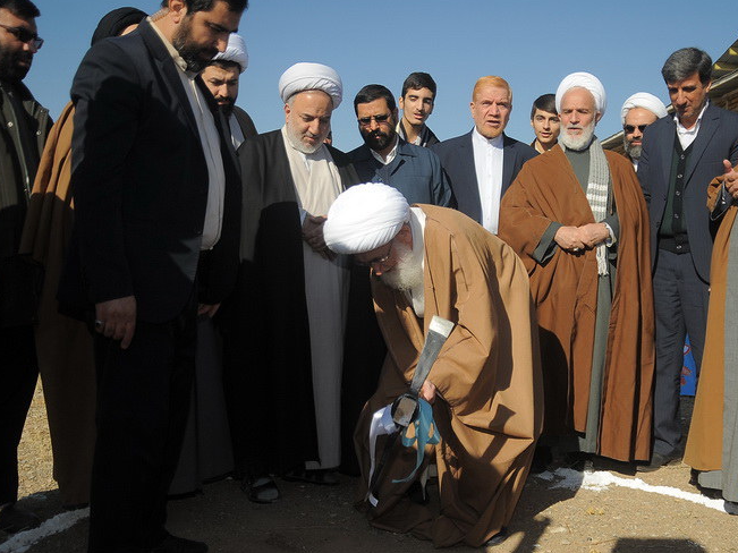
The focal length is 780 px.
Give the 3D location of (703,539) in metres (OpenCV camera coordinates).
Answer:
(1.50, 1.18, 3.36)

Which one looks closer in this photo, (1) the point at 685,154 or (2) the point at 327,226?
(2) the point at 327,226

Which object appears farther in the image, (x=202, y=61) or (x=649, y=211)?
(x=649, y=211)

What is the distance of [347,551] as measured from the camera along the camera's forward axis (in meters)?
3.39

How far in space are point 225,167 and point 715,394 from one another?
265 centimetres

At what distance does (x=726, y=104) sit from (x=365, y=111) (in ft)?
28.0

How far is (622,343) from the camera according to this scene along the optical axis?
435cm

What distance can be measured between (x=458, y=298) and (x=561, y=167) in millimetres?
1585

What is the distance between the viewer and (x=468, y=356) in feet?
10.6

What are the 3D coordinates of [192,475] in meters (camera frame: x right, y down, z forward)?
(-0.89, 1.01, 3.99)

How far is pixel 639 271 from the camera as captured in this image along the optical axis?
4.43m

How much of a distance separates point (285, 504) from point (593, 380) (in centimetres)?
184

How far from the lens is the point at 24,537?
11.6 feet

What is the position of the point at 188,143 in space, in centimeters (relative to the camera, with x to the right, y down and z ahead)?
(-65, -48, 292)

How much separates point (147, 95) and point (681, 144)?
3.28 metres

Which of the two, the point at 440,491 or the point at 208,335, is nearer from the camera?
the point at 440,491

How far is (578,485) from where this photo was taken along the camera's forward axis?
4.23 m

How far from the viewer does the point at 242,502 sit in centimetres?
409

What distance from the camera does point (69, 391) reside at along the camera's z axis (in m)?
3.78

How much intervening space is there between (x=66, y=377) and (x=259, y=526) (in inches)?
45.0

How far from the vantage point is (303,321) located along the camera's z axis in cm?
418
